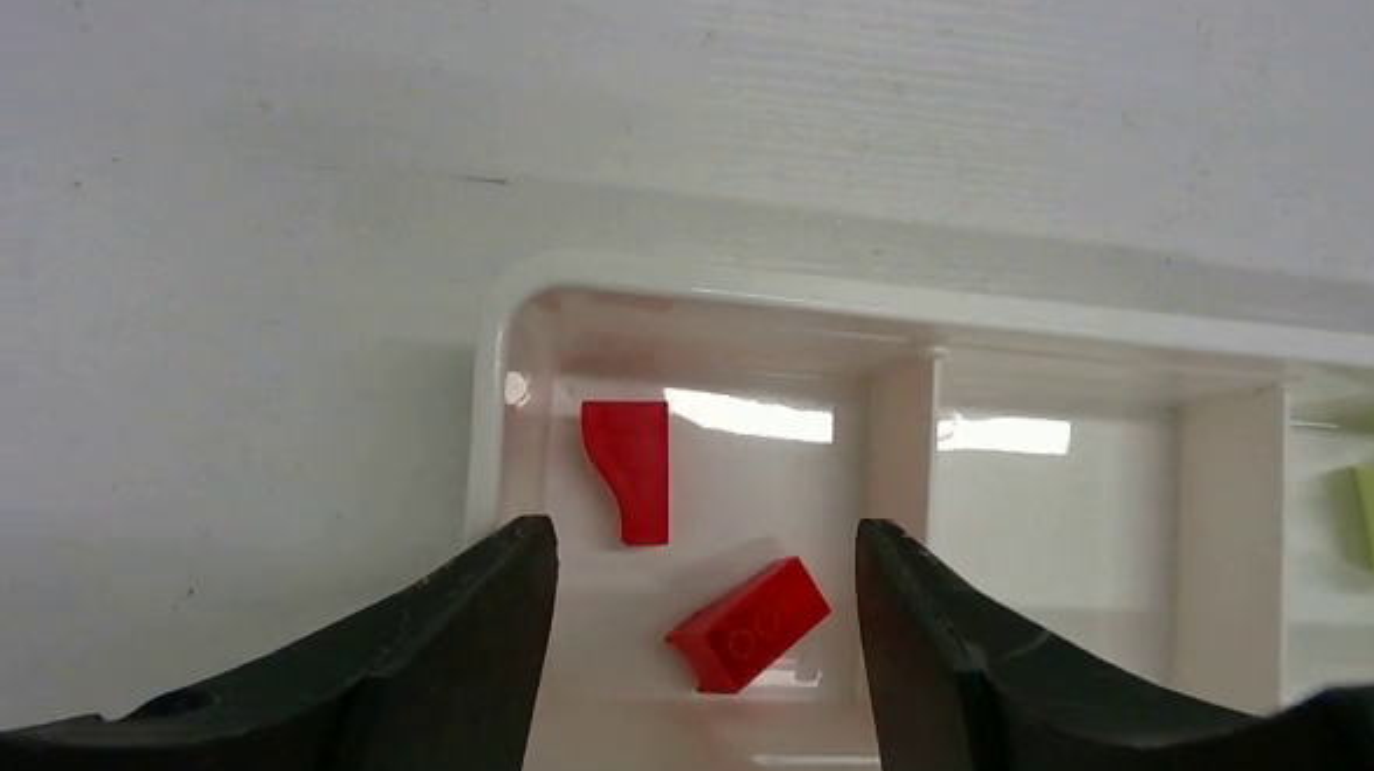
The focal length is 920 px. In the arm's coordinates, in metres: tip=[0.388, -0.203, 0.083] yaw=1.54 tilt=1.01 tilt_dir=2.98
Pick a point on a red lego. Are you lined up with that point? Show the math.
Red lego: at (751, 624)
Spot straight below the gripper: (678, 539)
Error right in the picture ≈ 0.016 m
Error up in the picture ≈ -0.019 m
Picture right, in the arm's axes = (cos(yaw), sin(yaw)) = (cos(1.54), sin(1.54)) = (0.031, 1.000)
Picture up, in the arm's axes = (-sin(yaw), cos(yaw)) = (-1.000, 0.031)
Move = error right × picture right + error up × picture up = 0.016 × (0.031, 1.000) + (-0.019) × (-1.000, 0.031) = (0.019, 0.015) m
Goal = tip + move = (0.388, -0.203) + (0.019, 0.015) = (0.407, -0.188) m
Distance to move = √(0.019² + 0.015²) = 0.024 m
Lined up (within 0.02 m)? 0.024 ≥ 0.02, so no
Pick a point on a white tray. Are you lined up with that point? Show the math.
White tray: at (1129, 473)
Spot straight below the gripper: (678, 539)
Error right in the picture ≈ 0.121 m
Error up in the picture ≈ 0.017 m
Picture right, in the arm's axes = (cos(yaw), sin(yaw)) = (cos(1.54), sin(1.54)) = (0.031, 1.000)
Picture up, in the arm's axes = (-sin(yaw), cos(yaw)) = (-1.000, 0.031)
Move = error right × picture right + error up × picture up = 0.121 × (0.031, 1.000) + 0.017 × (-1.000, 0.031) = (-0.013, 0.122) m
Goal = tip + move = (0.388, -0.203) + (-0.013, 0.122) = (0.375, -0.081) m
Distance to move = √((-0.013)² + 0.122²) = 0.123 m
Lined up (within 0.02 m)? 0.123 ≥ 0.02, so no
